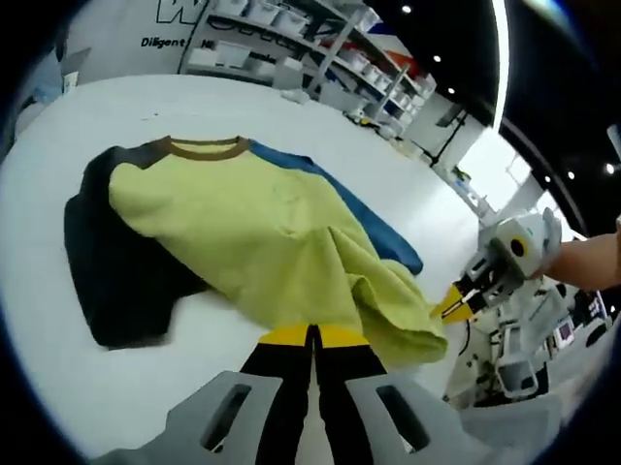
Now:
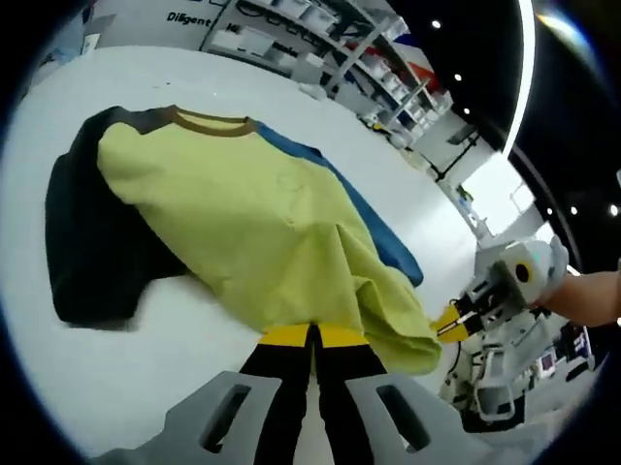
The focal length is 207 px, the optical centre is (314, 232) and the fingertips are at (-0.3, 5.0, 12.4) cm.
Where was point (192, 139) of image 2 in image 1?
[190, 166]
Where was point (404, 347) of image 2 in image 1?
[405, 340]
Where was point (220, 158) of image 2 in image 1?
[220, 181]
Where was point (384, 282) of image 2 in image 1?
[380, 278]
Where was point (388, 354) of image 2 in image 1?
[391, 346]
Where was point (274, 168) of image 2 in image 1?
[269, 183]
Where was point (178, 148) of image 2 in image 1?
[179, 178]
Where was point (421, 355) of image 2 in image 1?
[424, 347]
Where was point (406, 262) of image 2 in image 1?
[404, 252]
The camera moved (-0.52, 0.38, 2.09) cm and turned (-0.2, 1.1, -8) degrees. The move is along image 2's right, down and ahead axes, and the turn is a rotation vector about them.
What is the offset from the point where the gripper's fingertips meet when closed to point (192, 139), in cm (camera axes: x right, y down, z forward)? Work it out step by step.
In image 1: (190, 166)
Lens distortion: too large to triangulate
Depth ≈ 17.9 cm
Right of the camera ≈ -13.3 cm
Down from the camera ≈ -10.1 cm
From the fingertips = (right, down, depth) − fingertips = (-13.3, -10.1, 17.9) − (-0.3, 5.0, 12.4) = (-13.0, -15.1, 5.5) cm
Between the fingers? no
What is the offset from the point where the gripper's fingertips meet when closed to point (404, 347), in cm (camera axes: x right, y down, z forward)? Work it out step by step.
In image 1: (405, 340)
Lens distortion: too large to triangulate
Depth ≈ 14.0 cm
Right of the camera ≈ 7.4 cm
Down from the camera ≈ 9.6 cm
From the fingertips = (right, down, depth) − fingertips = (7.4, 9.6, 14.0) − (-0.3, 5.0, 12.4) = (7.7, 4.6, 1.6) cm
Between the fingers? no
